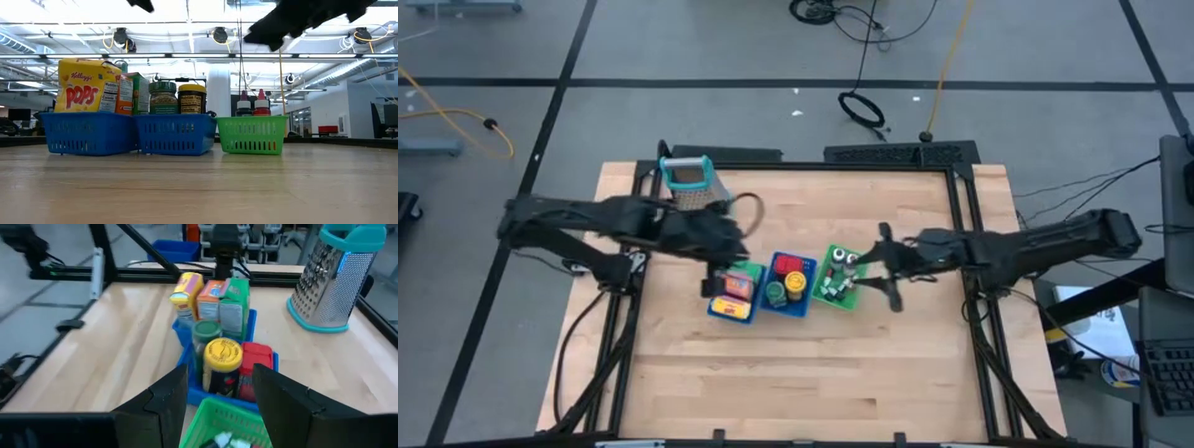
> Which way is the teal handle @ (363, 239) from the fingertips, left or right, and how far?
Right 0.28 meters
> Along the gripper's pointing direction, would the teal handle @ (363, 239) lie beyond a 0.59 meters advance? Write 1 for yes and 0 for no.
0
